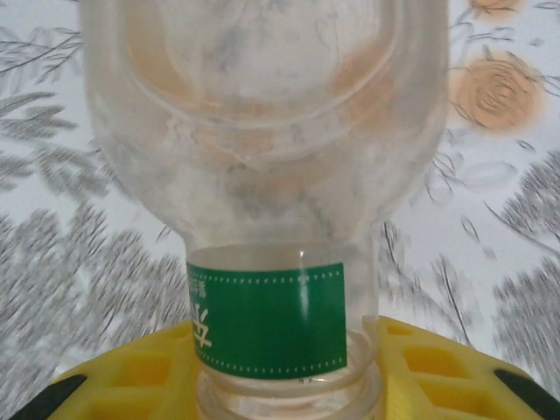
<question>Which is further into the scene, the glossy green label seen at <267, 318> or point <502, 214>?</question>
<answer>It's point <502, 214>.</answer>
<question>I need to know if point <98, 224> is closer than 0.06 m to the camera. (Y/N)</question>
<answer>N</answer>
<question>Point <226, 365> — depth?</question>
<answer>Roughly 6.4 cm.</answer>
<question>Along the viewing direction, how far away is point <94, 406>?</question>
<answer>5.9 cm or so.</answer>
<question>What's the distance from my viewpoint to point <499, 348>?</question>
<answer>12.1 cm.</answer>
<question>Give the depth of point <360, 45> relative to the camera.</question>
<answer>Depth: 12.0 cm.</answer>
